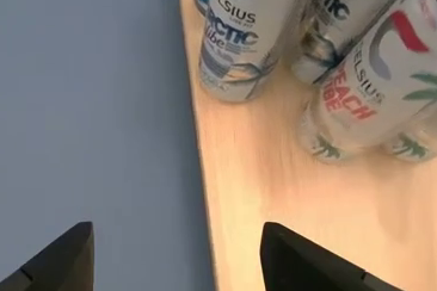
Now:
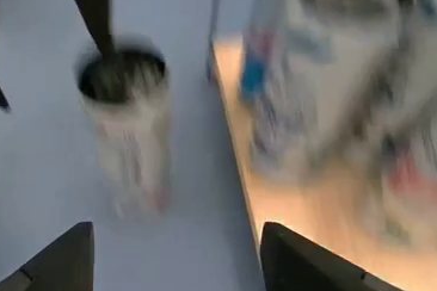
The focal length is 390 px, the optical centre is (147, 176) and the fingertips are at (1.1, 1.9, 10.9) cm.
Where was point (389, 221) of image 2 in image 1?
[323, 138]
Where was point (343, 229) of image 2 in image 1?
[282, 146]
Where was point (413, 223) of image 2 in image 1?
[344, 142]
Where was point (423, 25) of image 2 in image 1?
out of view
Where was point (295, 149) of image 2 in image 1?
[239, 64]
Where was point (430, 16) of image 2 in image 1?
out of view
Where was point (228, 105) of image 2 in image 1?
[184, 3]
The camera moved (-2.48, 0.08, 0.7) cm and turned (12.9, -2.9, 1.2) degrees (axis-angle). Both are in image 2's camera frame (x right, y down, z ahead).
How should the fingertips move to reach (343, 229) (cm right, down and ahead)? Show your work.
Same point in image 1: (282, 146)
Lens distortion: small
Without the rotation = (282, 146) rotated by (-12.9, 2.9, -1.2) degrees = (306, 231)
Shift in x = 306 − 343 = -37 px
Pixels from centre = 306 − 147 = 159 px
Depth = (focal length × move right − pixels from centre × move ahead) ÷ shift = (390 × (-2.48) − 159 × 0.7) ÷ (-37) = (-967.2 − 111.3) ÷ (-37) = -1078.5 ÷ (-37) = 29.1 cm
Right of the camera = (x − centre x) × depth ÷ focal length = (343 − 147) × 29.1 ÷ 390 = 14.6 cm
Down from the camera = (y − centre y) × depth ÷ focal length = (229 − 176) × 29.1 ÷ 390 = 4.0 cm
From the fingertips = (right, down, depth) − fingertips = (14.6, 4.0, 29.1) − (1.1, 1.9, 10.9) = (13.5, 2.1, 18.2) cm
Between the fingers? no
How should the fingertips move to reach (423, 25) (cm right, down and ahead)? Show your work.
Same point in image 1: out of view, so can't triangulate
Depth ≈ 20.3 cm
Right of the camera ≈ 14.6 cm
Down from the camera ≈ -8.0 cm
From the fingertips = (right, down, depth) − fingertips = (14.6, -8.0, 20.3) − (1.1, 1.9, 10.9) = (13.5, -9.9, 9.4) cm
Between the fingers? no
